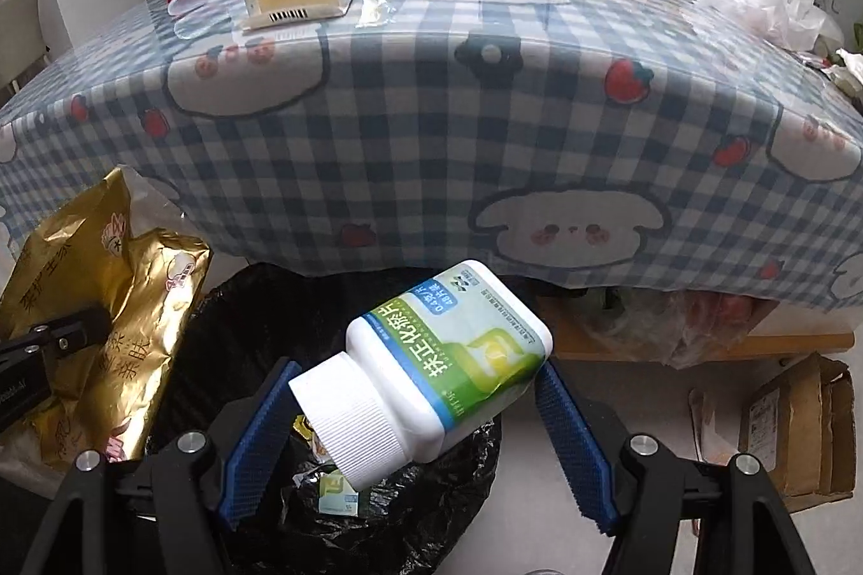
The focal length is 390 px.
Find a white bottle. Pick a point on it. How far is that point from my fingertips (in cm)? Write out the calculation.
Where the fingertips would meet: pixel (425, 373), depth ≈ 12.9 cm
White bottle: pixel (428, 366), depth ≈ 9.4 cm
Forward = object depth - fingertip depth = 9.4 - 12.9 = -3.5 cm
Right of the fingertips ≈ 0.0 cm
Down from the fingertips ≈ -1.2 cm
Straight-line distance = sqrt(forward^2 + right^2 + down^2) = sqrt((-3.5)^2 + 0.0^2 + (-1.2)^2) = 3.7 cm
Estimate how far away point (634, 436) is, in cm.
7.3
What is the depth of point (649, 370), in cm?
51.3
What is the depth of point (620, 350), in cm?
34.0
